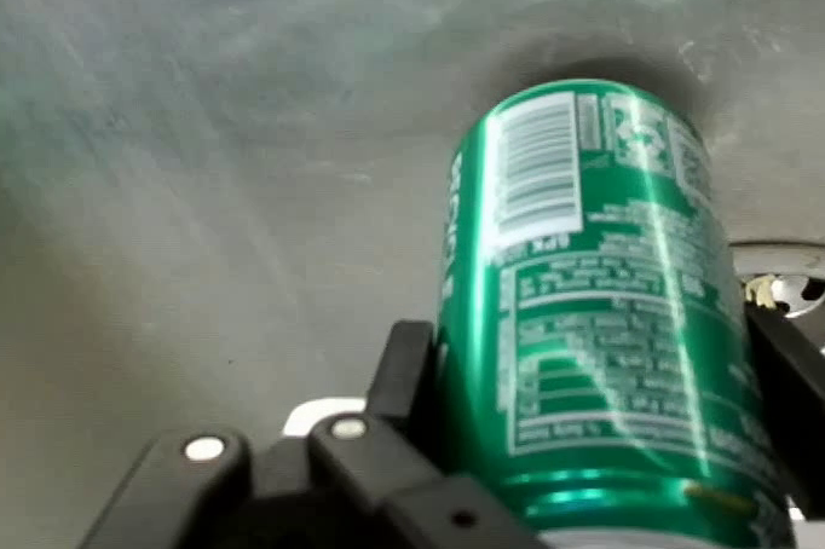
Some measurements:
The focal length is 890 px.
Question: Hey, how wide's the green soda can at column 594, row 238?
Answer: Approximately 5.3 cm

